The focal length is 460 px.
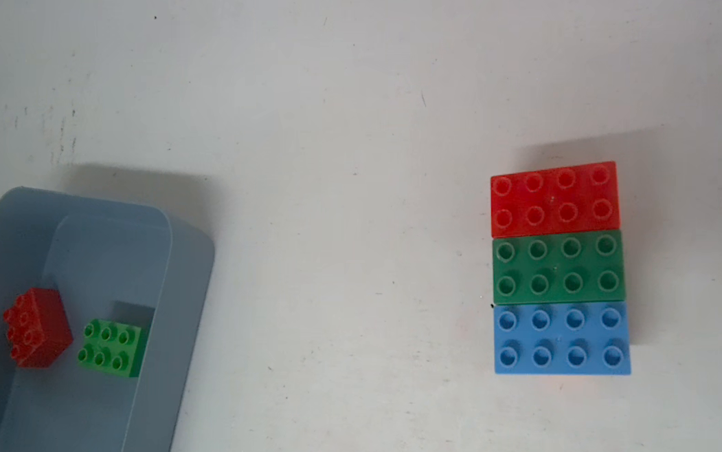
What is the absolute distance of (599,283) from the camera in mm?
196

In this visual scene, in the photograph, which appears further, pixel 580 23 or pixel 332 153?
pixel 332 153

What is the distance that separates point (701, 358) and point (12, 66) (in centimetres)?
63.2

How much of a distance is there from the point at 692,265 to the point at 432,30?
219mm

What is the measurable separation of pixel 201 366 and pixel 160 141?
0.176 metres

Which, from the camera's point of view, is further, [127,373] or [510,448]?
[127,373]

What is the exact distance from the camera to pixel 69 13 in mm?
514

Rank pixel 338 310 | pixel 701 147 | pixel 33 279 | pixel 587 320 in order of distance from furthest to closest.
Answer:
pixel 33 279 > pixel 338 310 > pixel 701 147 > pixel 587 320

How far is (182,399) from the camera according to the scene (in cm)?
34.9

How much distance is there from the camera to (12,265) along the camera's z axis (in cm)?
43.3

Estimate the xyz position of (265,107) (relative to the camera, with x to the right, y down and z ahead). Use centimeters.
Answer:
(-6.6, -8.2, 37.5)

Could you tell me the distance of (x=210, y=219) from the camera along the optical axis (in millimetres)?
375

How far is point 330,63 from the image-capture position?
35.7cm

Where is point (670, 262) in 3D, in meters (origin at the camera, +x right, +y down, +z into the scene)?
(0.166, 0.018, 0.218)

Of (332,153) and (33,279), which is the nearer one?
(332,153)

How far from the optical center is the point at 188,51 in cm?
42.8

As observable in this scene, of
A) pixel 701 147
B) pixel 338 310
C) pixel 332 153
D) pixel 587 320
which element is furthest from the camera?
pixel 332 153

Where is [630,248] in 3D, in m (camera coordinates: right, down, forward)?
(0.149, 0.011, 0.229)

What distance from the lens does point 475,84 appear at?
0.977ft

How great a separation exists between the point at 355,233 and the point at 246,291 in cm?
9.0

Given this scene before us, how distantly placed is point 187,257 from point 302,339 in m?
0.096

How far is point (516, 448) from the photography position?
23.6cm

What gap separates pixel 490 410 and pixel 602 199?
0.125 m
